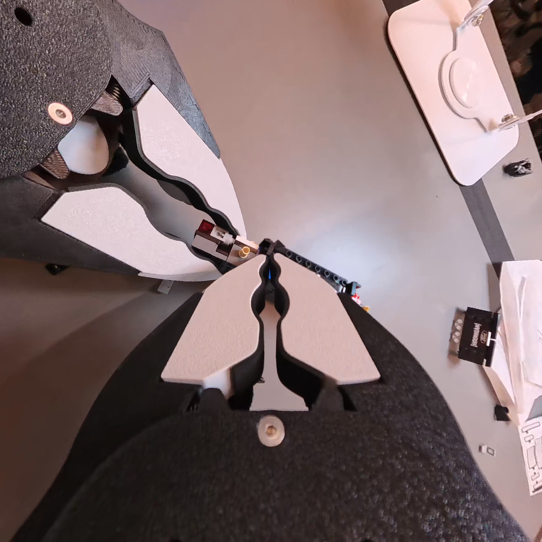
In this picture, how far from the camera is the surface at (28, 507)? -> 0.155 meters.
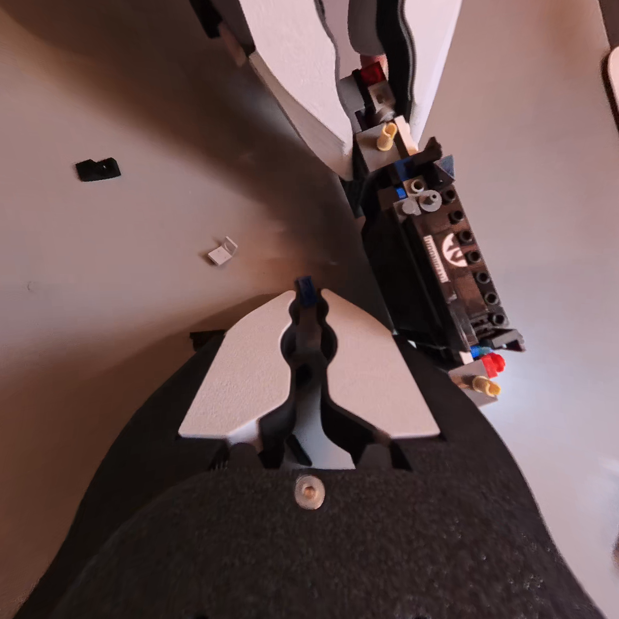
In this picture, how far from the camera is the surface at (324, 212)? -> 0.157 meters.
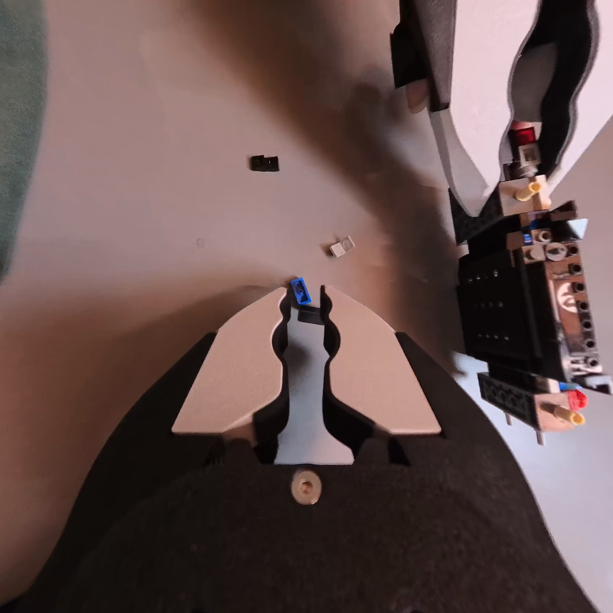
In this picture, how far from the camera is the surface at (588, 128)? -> 0.106 meters.
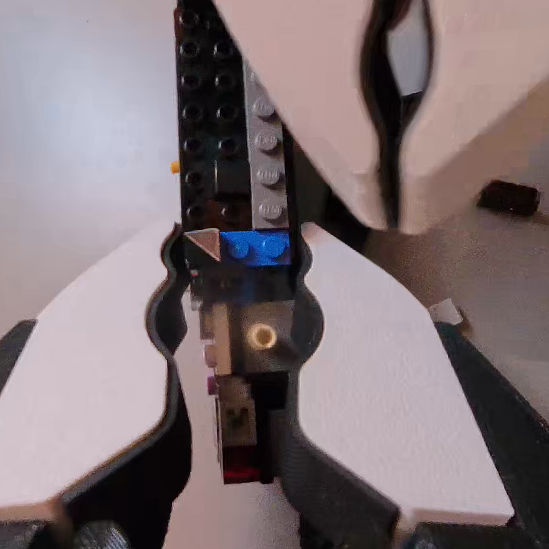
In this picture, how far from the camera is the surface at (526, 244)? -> 0.164 meters.
